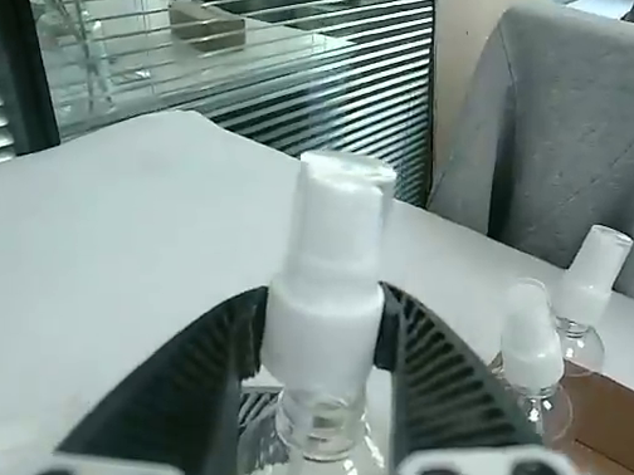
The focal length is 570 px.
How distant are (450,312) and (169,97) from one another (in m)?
0.564

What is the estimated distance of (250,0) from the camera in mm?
870

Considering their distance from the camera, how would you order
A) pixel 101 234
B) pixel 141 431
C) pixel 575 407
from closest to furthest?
1. pixel 141 431
2. pixel 575 407
3. pixel 101 234

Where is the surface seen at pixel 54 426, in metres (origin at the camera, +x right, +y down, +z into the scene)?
(-0.154, 0.111, 0.344)

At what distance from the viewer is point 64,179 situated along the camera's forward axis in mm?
607

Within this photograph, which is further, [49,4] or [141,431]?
[49,4]

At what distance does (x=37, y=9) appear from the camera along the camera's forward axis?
0.658 meters

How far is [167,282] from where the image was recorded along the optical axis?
463mm

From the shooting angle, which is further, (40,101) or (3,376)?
(40,101)

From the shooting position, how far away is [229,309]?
118mm

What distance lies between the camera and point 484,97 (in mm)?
540

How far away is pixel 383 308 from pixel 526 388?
13.4 cm

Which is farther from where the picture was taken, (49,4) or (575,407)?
(49,4)

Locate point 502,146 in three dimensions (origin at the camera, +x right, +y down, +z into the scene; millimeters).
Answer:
(183, -90, 553)

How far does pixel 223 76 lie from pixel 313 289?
0.822 meters

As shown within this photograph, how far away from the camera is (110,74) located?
2.449ft

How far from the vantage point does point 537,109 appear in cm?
50.6

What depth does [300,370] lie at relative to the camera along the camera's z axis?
0.122 metres

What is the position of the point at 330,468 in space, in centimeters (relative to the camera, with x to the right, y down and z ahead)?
(0.3, 5.2, 13.1)

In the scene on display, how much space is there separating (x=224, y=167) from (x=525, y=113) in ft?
1.069

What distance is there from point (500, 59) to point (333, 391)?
0.473 m

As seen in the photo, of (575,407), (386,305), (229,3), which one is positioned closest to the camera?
(386,305)

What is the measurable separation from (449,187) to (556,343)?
389 millimetres
